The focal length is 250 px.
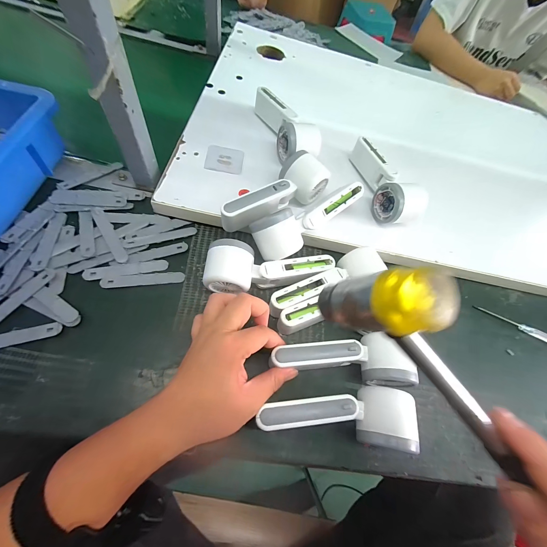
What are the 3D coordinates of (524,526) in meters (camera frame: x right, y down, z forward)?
(0.141, 0.142, 0.141)

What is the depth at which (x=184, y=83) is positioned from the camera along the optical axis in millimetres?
957

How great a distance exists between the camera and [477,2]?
73.6cm

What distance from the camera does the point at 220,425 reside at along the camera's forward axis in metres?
0.23

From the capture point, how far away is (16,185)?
0.31 metres

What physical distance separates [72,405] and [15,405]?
0.05 metres

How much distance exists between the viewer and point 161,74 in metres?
0.89

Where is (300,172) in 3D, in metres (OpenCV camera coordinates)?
(0.037, -0.137, 0.343)

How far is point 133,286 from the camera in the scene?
315mm

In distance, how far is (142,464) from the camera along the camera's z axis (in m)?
0.20

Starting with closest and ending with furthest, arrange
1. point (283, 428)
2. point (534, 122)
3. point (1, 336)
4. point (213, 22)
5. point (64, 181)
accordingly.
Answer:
point (283, 428)
point (1, 336)
point (64, 181)
point (213, 22)
point (534, 122)

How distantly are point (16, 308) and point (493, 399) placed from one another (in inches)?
24.00

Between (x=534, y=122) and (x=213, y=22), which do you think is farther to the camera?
(x=534, y=122)

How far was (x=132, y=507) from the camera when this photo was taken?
229 mm

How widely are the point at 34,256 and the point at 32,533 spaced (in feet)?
0.87

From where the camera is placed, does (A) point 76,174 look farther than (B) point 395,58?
No

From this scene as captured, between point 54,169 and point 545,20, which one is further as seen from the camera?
point 545,20

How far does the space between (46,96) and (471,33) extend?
115.7cm

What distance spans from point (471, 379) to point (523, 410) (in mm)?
63

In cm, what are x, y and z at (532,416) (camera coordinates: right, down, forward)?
(34.5, 19.0, 33.6)

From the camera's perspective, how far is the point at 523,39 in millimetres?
793

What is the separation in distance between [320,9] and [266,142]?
254.6 cm

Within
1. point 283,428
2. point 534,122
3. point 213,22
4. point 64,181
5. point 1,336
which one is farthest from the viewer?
point 534,122
